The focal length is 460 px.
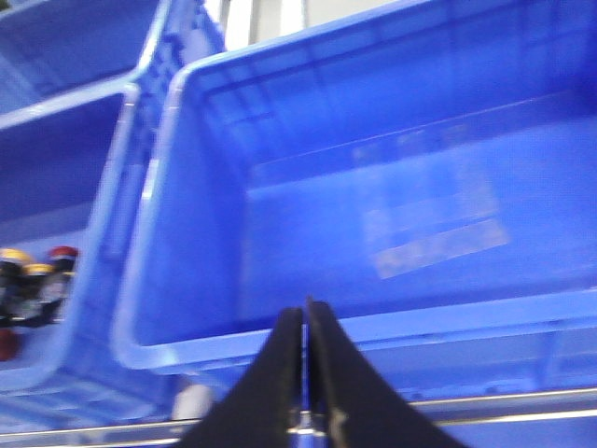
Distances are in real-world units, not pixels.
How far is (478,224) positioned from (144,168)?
34.4cm

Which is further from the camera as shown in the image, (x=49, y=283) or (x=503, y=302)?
(x=49, y=283)

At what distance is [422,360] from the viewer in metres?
0.309

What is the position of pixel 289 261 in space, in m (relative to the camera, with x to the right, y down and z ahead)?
(-0.007, 0.054, 0.506)

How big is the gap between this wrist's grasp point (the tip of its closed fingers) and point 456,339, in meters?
0.171

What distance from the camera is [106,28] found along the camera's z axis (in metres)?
0.809

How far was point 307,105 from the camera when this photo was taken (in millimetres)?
525

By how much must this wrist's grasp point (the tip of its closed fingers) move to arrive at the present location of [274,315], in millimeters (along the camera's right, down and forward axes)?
(-25, 74, 356)

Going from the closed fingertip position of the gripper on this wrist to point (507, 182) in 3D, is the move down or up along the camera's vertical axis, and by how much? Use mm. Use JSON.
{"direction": "up", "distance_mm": 63}

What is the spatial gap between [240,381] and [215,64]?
0.451m

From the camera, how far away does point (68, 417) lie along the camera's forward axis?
465 millimetres

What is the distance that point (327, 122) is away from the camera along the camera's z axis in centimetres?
54.6

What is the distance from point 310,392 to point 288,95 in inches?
17.56

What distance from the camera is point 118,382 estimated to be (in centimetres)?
38.2

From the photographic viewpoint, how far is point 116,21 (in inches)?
31.44

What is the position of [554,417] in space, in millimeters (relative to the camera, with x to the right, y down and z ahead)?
(196, 154, 350)

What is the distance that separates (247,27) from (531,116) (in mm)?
499

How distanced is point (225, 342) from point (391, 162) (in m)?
0.324

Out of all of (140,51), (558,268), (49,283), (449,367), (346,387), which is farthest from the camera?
(140,51)

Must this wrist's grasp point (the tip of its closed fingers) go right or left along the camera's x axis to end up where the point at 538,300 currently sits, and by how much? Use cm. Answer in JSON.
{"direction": "right", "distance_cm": 12.5}

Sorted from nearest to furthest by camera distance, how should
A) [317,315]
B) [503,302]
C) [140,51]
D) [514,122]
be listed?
[317,315]
[503,302]
[514,122]
[140,51]

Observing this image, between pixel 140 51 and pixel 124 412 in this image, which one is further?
pixel 140 51

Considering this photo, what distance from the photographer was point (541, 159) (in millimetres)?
474

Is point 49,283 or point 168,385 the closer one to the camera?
point 168,385

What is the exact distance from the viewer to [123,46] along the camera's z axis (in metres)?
0.836

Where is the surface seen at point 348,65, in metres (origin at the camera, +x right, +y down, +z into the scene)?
(0.055, -0.154, 0.481)

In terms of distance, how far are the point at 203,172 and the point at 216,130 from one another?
0.076 metres
